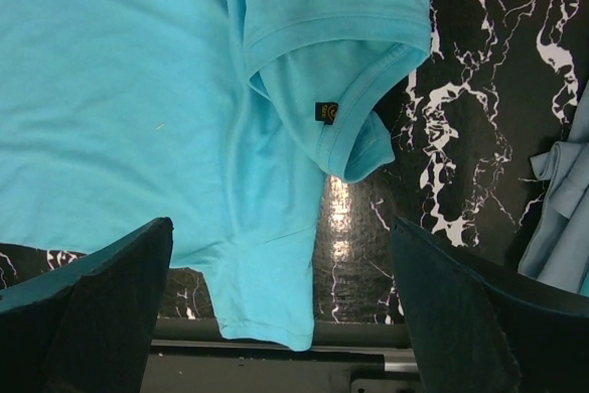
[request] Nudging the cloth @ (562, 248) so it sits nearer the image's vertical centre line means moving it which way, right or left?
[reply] left
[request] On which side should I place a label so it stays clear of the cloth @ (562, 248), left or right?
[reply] left
